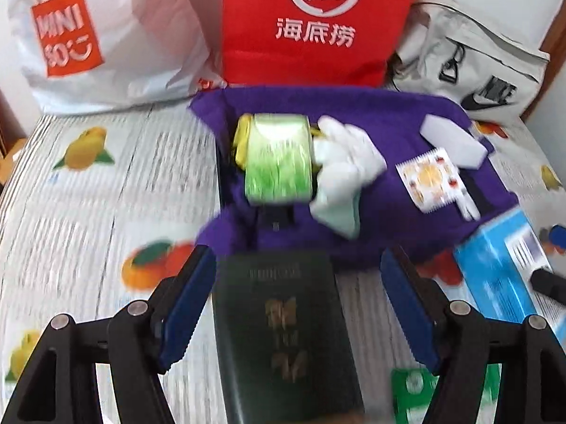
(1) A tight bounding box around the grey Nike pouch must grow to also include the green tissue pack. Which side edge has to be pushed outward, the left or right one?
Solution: Left.
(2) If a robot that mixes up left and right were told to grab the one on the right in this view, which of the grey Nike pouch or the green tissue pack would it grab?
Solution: The green tissue pack.
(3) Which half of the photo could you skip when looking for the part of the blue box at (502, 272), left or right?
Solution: Left.
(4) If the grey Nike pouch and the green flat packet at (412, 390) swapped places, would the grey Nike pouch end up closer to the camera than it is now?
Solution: Yes.
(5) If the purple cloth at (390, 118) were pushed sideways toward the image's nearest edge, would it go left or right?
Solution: Right.
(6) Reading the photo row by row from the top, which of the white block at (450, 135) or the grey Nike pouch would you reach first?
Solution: The grey Nike pouch.
